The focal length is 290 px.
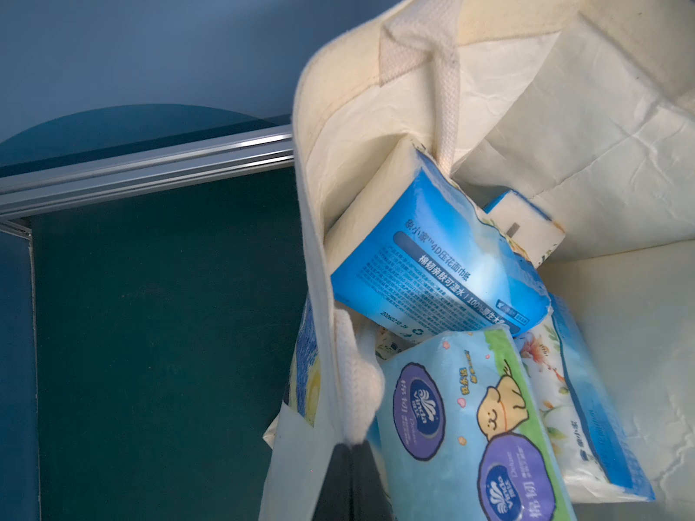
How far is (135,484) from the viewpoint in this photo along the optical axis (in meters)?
0.339

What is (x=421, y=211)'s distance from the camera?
0.461 ft

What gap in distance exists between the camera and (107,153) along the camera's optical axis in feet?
1.217

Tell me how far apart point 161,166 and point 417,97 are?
0.332 meters

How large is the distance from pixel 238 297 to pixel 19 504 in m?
0.328

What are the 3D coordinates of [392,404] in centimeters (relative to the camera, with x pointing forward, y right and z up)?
(14.9, 2.3, -7.0)

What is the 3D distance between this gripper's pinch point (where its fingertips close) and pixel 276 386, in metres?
0.292

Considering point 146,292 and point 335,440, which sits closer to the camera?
point 335,440

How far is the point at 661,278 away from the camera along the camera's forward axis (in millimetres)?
199

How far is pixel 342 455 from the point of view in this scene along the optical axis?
0.080m

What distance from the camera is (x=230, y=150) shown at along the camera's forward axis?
35.3 centimetres

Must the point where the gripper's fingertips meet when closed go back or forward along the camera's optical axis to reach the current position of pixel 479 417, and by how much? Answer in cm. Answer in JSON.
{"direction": "forward", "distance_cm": 3.4}

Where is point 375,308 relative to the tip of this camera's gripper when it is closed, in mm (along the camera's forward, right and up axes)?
(70, 15, 28)

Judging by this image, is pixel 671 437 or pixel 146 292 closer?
pixel 671 437

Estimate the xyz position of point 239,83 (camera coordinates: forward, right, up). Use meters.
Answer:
(0.316, -0.115, 0.176)

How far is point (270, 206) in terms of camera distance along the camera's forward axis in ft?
1.293

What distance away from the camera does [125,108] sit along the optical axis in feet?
1.047

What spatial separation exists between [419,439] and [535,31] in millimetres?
187

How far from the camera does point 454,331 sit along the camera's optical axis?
0.495 feet

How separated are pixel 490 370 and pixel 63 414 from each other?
1.596 feet

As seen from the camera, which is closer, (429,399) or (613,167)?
(429,399)

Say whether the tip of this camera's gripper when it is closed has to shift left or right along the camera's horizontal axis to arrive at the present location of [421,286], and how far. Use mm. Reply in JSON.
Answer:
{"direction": "right", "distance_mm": 38}

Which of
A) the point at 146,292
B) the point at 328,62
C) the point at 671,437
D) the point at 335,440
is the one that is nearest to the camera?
the point at 335,440

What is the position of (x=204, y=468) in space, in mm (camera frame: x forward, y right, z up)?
(341, -170, -233)

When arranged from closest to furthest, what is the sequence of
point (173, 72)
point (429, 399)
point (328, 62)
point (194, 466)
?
point (328, 62) → point (429, 399) → point (173, 72) → point (194, 466)

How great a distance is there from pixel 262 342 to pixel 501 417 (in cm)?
29.6

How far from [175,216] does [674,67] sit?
0.459m
